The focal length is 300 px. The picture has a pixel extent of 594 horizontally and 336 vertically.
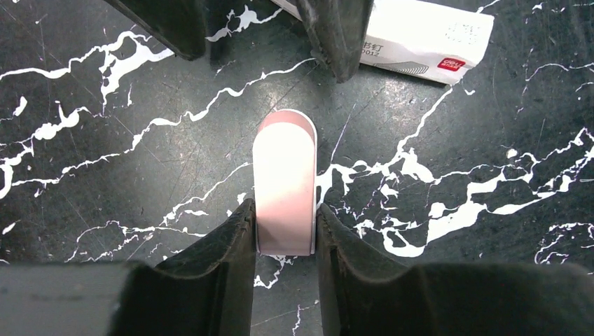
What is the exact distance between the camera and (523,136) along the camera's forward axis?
0.461 ft

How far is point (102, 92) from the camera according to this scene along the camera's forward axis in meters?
0.157

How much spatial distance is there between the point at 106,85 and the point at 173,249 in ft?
0.305

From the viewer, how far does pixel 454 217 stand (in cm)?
14.7

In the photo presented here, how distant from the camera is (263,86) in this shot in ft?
0.491

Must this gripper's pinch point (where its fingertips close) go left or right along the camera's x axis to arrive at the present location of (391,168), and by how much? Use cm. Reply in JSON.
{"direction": "right", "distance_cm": 5.1}

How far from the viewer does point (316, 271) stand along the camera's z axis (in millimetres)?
156

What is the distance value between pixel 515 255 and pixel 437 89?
9.0 cm

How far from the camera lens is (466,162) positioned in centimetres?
14.4

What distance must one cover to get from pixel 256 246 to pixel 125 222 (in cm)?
8.4

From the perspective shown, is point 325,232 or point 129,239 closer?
point 325,232

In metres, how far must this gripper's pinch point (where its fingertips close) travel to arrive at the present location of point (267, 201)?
0.036

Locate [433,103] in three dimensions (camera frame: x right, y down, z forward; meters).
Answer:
(0.068, -0.032, 0.143)

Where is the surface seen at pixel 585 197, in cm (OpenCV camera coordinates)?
(13.8, 1.3, 14.1)

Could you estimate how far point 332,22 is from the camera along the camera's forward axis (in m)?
0.079

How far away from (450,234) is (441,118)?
0.186 feet

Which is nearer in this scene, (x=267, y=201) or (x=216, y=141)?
(x=267, y=201)

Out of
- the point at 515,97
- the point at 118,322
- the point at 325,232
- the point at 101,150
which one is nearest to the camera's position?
the point at 118,322

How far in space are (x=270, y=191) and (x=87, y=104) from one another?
0.388 feet

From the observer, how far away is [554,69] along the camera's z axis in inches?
5.39

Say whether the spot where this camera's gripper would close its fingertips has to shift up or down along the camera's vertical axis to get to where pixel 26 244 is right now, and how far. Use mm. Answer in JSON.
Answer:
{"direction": "down", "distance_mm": 24}

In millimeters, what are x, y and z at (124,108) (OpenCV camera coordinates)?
(-87, -33, 157)

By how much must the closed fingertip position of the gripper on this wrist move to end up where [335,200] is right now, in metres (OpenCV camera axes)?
(0.024, -0.003, 0.002)

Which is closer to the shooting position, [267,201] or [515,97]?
[267,201]

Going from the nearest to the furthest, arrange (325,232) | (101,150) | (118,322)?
(118,322) → (325,232) → (101,150)

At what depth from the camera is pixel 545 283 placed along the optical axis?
0.032 meters

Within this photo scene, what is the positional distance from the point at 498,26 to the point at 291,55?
0.316 feet
